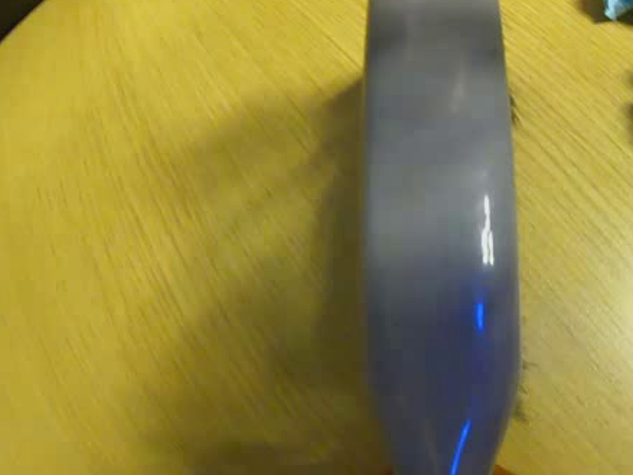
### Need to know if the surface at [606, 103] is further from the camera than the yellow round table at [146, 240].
No

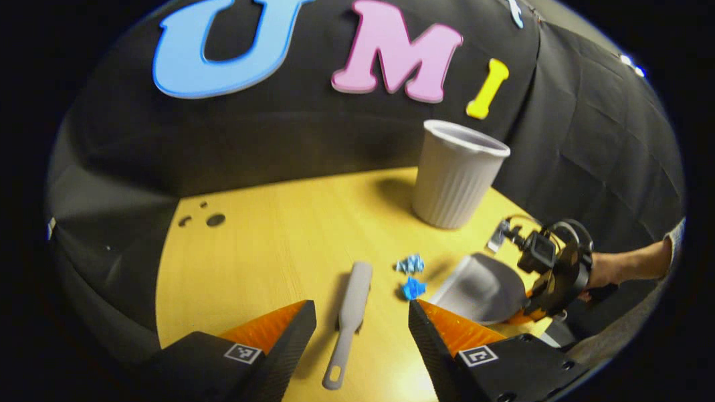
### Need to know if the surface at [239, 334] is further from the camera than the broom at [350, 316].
No

